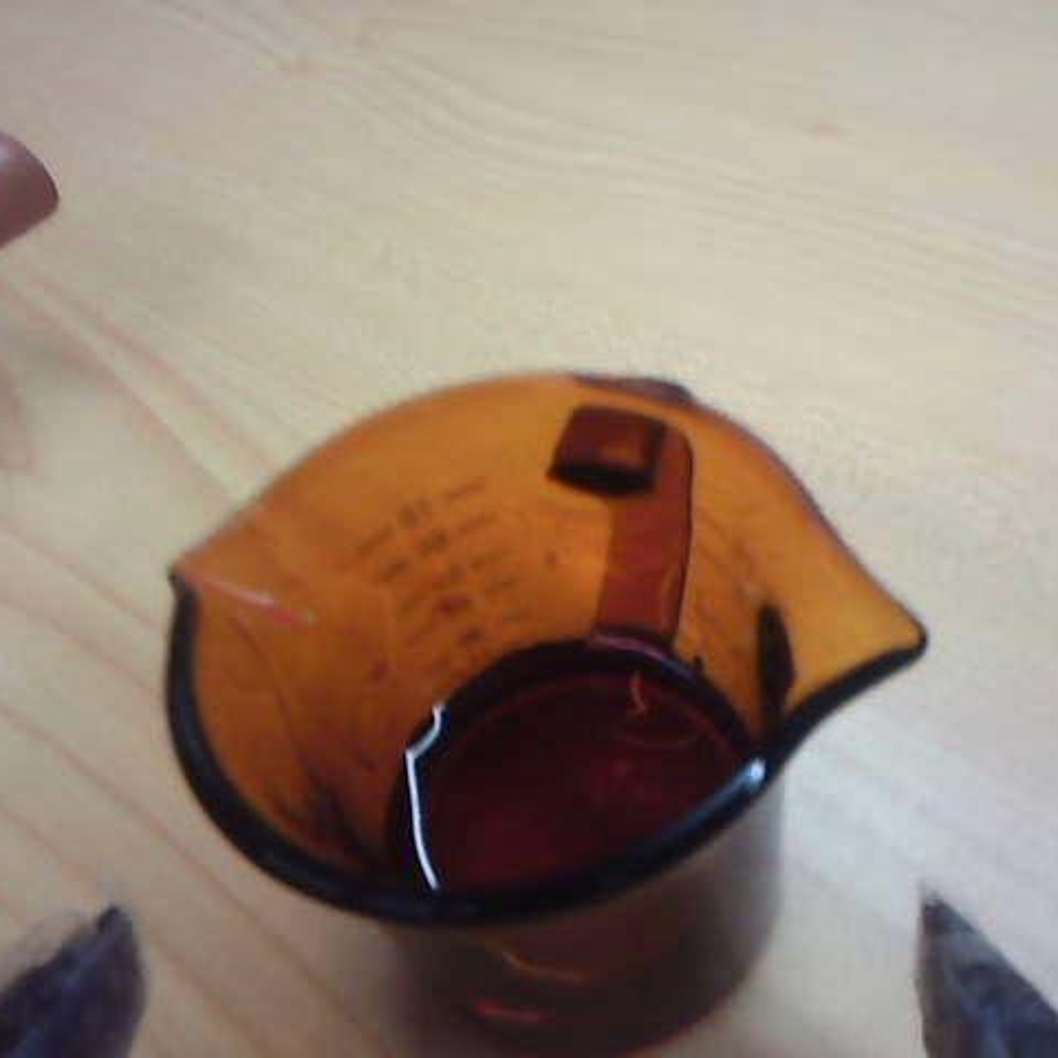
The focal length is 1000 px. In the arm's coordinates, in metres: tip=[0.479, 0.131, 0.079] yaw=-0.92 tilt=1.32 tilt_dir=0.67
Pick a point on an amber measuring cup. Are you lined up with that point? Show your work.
Amber measuring cup: pixel (503, 666)
Spot straight below the gripper: (562, 1017)
Gap right in the picture ≈ -0.009 m
Gap up in the picture ≈ 0.038 m
Picture right, in the arm's axes = (cos(yaw), sin(yaw)) = (cos(-0.92), sin(-0.92)) = (0.606, -0.796)
Picture up, in the arm's axes = (-sin(yaw), cos(yaw)) = (0.796, 0.606)
Move = gap right · picture right + gap up · picture up = -0.009 · (0.606, -0.796) + 0.038 · (0.796, 0.606) = (0.025, 0.030) m
Target = tip + move = (0.479, 0.131) + (0.025, 0.030) = (0.504, 0.161) m
Distance to move = √(0.025² + 0.030²) = 0.039 m
Lined up (within 0.02 m)? 0.039 ≥ 0.02, so no
